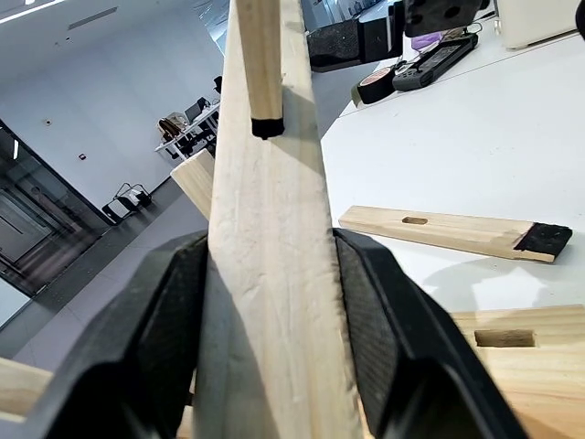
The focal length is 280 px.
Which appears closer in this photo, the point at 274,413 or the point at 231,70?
the point at 274,413

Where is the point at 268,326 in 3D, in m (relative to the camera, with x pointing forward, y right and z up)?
(0.073, -0.006, -0.025)

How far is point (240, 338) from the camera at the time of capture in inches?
2.86

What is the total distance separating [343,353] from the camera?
7.1 cm

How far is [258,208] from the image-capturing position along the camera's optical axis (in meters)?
0.090

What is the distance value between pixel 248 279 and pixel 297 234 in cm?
2.0

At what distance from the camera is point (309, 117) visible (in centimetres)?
10.6

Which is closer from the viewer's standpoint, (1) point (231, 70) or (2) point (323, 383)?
(2) point (323, 383)

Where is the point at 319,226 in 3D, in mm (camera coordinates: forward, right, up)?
(87, 8, 2)

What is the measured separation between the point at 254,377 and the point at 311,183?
6.1 cm

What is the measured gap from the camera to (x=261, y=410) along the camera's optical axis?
2.62 inches

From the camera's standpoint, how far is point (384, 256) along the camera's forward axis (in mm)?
70

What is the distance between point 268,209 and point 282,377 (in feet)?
0.160

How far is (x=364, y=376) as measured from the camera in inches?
2.57

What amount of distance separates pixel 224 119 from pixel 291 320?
0.259 ft

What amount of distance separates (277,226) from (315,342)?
3.6 centimetres

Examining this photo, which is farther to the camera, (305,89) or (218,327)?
(305,89)

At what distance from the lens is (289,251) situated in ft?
0.269

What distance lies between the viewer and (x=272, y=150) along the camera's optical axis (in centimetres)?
10.0

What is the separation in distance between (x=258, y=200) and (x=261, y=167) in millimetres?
13

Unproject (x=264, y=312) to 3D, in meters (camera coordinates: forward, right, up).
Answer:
(0.075, -0.008, -0.022)
